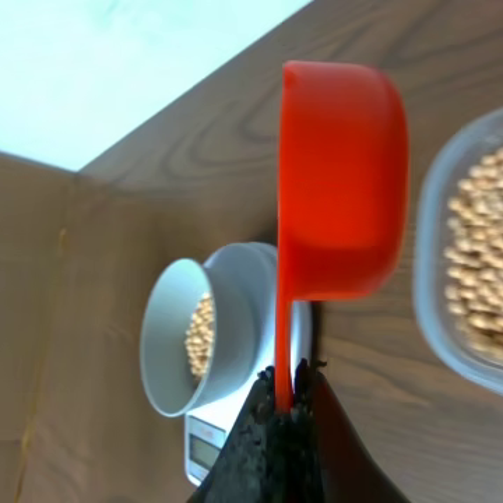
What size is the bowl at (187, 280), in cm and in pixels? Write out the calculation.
Physical span ≈ 11.0 cm
Opposite edges: (198, 264), (198, 405)
Span in pixels = 405 − 264 = 141 px
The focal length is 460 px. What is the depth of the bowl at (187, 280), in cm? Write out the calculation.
Distance from the camera = focal length × physical span ÷ span in pixels = 460 × 11.0 ÷ 141 = 35.9 cm
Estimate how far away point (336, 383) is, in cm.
32.8
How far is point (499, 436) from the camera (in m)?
0.235
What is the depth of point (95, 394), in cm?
70.3
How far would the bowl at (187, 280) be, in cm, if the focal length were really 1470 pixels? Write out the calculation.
Distance from the camera = focal length × physical span ÷ span in pixels = 1470 × 11.0 ÷ 141 = 114.7 cm
